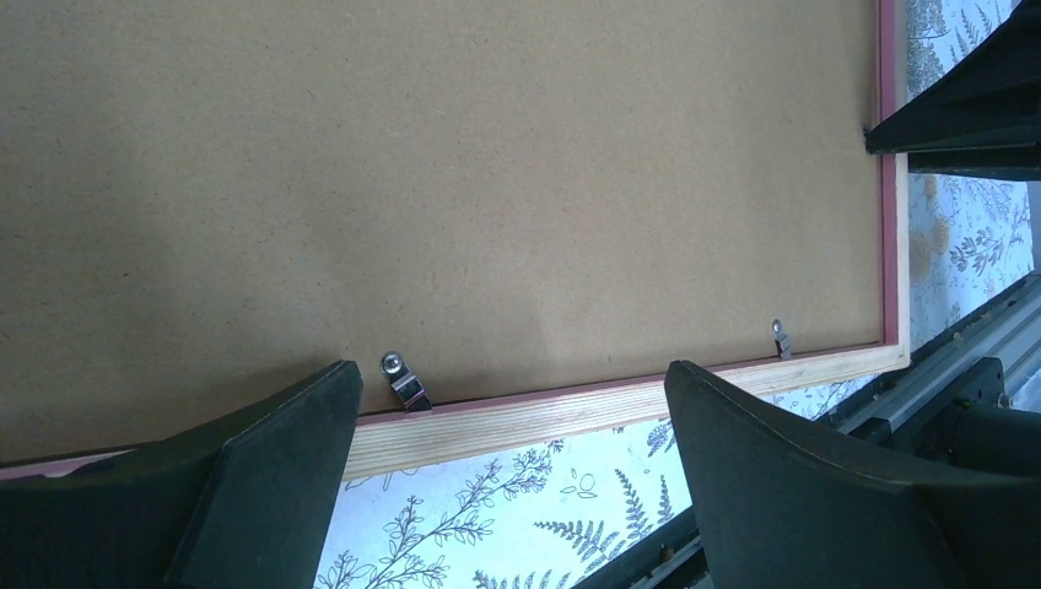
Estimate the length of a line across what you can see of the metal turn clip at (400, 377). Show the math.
Actual span: about 2.2 cm
Edge pixels: (385, 353), (422, 410)
Span in the image = sqrt((422 - 385)^2 + (410 - 353)^2) = 68 px
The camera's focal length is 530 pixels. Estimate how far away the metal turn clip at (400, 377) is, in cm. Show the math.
Distance from the camera = focal length * actual span / span in the image = 530 * 2.2 / 68 = 17.1 cm
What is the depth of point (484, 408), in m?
0.18
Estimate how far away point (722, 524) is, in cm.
10.9
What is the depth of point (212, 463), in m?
0.08
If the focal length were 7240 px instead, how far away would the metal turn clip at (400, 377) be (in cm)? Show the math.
Distance from the camera = focal length * actual span / span in the image = 7240 * 2.2 / 68 = 234.2 cm
